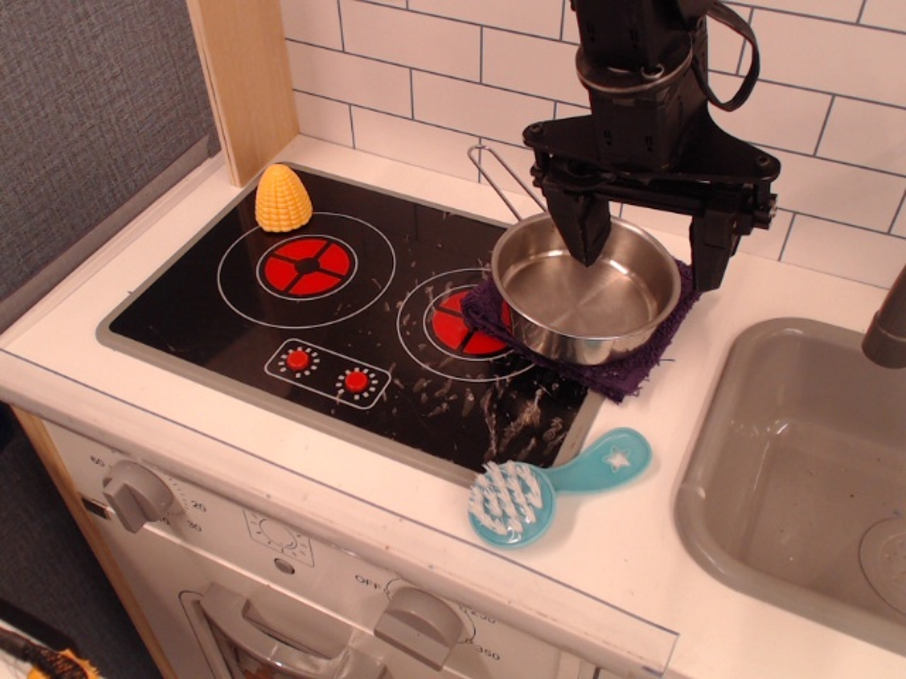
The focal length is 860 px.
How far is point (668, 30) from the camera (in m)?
0.29
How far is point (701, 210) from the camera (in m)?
0.33
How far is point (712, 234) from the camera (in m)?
0.33
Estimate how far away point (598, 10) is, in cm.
28.2
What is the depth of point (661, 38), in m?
0.28
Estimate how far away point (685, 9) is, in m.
0.27
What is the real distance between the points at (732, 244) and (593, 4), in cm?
11.0
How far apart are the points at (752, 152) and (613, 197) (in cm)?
6.0
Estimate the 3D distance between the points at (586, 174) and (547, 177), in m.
0.02
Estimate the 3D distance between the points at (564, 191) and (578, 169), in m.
0.01
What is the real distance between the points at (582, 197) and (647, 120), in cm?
5.7
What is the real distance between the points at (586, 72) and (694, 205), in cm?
7.4
